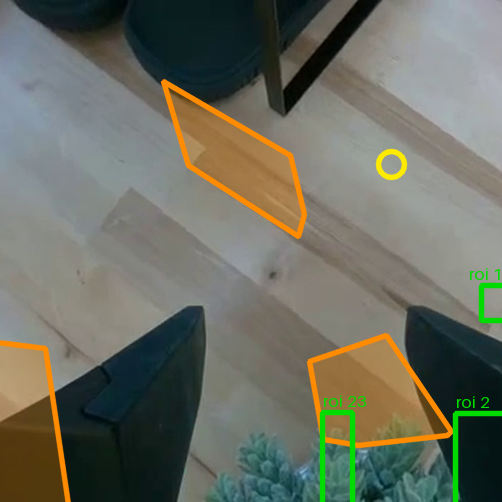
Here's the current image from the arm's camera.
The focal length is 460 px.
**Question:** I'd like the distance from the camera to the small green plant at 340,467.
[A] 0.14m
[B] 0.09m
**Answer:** [A] 0.14m

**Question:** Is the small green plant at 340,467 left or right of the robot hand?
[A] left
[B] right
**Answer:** [B] right

